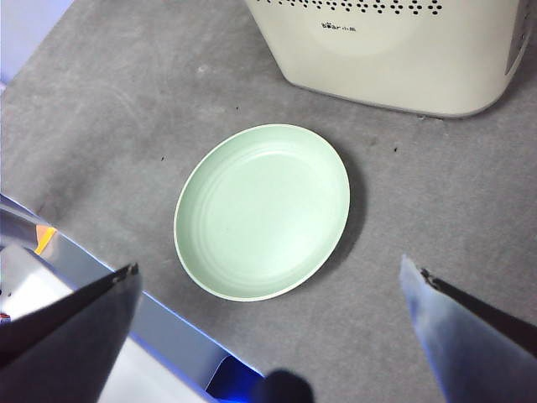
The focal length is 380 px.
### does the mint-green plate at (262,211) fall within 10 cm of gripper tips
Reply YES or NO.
NO.

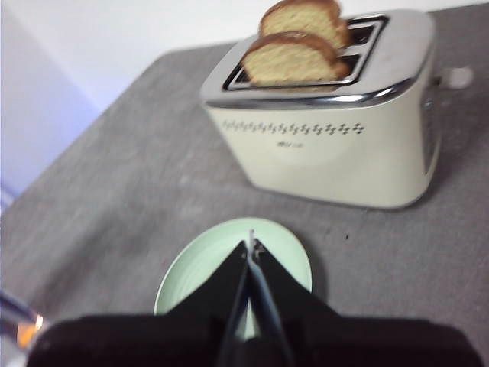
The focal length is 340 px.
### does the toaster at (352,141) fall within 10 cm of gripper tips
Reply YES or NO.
NO.

